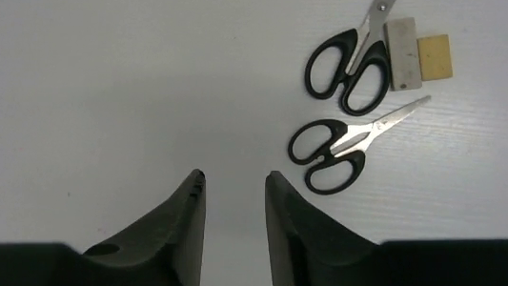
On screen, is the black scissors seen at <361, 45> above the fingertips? yes
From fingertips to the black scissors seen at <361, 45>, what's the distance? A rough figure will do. approx. 19 cm
